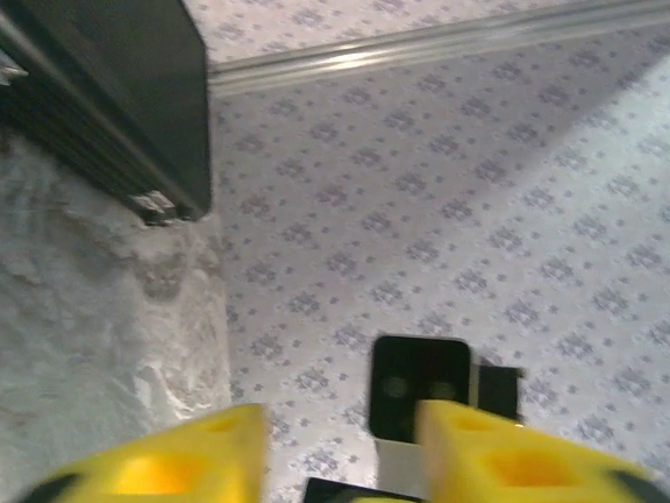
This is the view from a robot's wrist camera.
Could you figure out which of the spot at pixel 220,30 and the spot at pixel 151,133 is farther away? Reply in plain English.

The more distant is the spot at pixel 220,30.

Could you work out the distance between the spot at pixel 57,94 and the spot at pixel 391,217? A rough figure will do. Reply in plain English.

Best guess: 22 in.

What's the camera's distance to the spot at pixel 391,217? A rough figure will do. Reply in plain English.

It's roughly 29 in from the lens.

